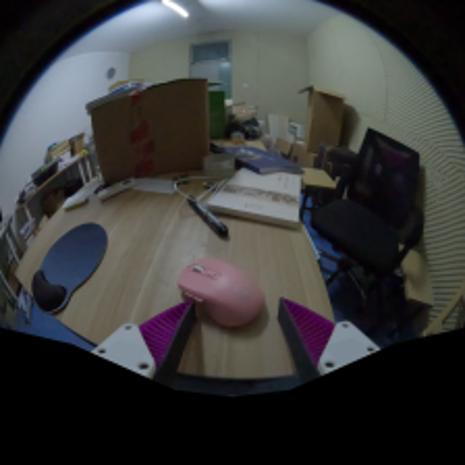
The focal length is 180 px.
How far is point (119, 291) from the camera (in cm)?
21.0
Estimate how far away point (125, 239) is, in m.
0.30
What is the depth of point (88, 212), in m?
0.39
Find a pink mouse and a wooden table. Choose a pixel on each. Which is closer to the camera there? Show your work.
Pink mouse: at (223, 293), depth ≈ 16.9 cm
Wooden table: at (146, 239), depth ≈ 29.8 cm
Comparison: 16.9 < 29.8
Closer to the camera: pink mouse
